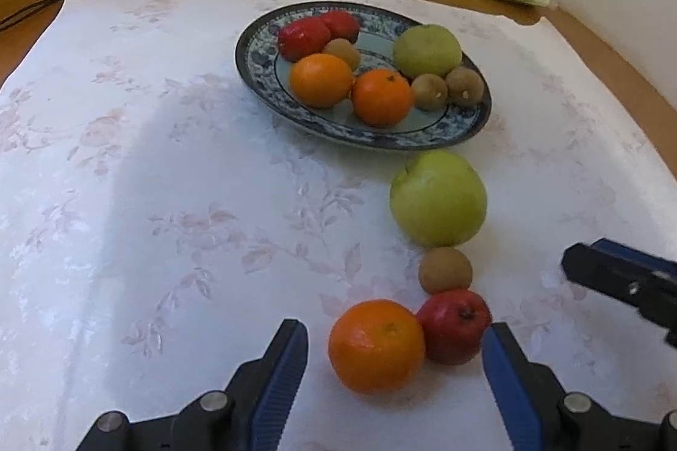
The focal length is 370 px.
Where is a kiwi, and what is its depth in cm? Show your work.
Location: (446, 269)
Endpoints: (418, 274), (471, 264)
Apparent size = sqrt((471 - 418)^2 + (274 - 264)^2) = 54 px
True size ≈ 2.4 cm
Distance = focal length * true size / apparent size = 370 * 2.4 / 54 = 16.4 cm
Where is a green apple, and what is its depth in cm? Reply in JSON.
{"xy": [437, 197], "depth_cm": 15.9}
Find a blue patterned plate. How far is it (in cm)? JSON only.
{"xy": [457, 130], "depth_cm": 22.6}
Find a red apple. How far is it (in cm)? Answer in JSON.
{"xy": [455, 325], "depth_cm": 13.9}
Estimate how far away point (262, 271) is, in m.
0.154
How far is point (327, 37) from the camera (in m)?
0.219
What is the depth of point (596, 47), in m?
0.528
